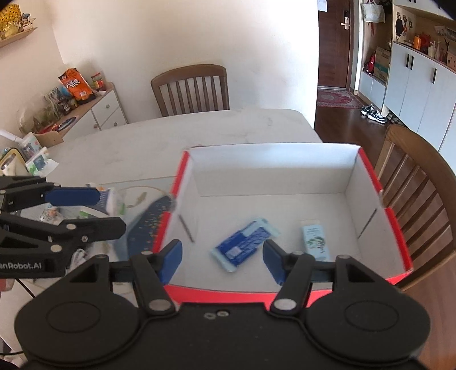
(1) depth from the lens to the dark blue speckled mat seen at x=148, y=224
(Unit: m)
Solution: 0.366 m
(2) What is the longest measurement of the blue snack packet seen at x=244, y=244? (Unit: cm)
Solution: 9.7 cm
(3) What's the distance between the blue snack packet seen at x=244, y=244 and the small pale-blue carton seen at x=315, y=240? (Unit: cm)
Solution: 10.0 cm
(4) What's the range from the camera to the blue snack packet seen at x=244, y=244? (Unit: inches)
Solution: 11.7 in
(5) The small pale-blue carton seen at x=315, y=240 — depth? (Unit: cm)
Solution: 26.4 cm
